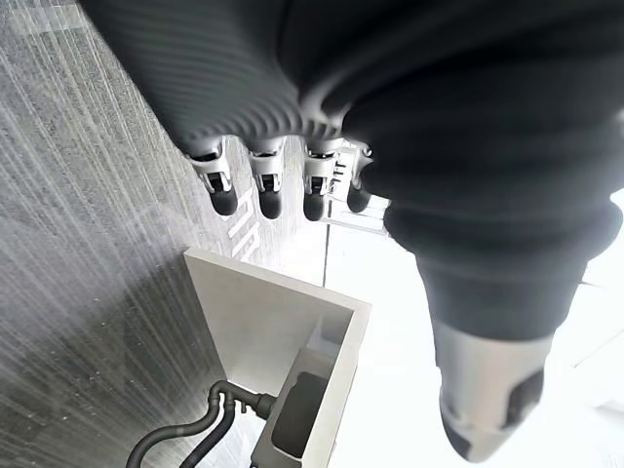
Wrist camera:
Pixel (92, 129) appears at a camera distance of 70.4 centimeters.
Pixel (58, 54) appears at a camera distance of 59.9 centimeters.
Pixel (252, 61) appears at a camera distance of 6.7 centimeters.
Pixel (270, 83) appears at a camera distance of 7.3 centimeters.
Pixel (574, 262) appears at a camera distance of 6.2 centimeters.
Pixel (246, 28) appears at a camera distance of 5.9 centimeters.
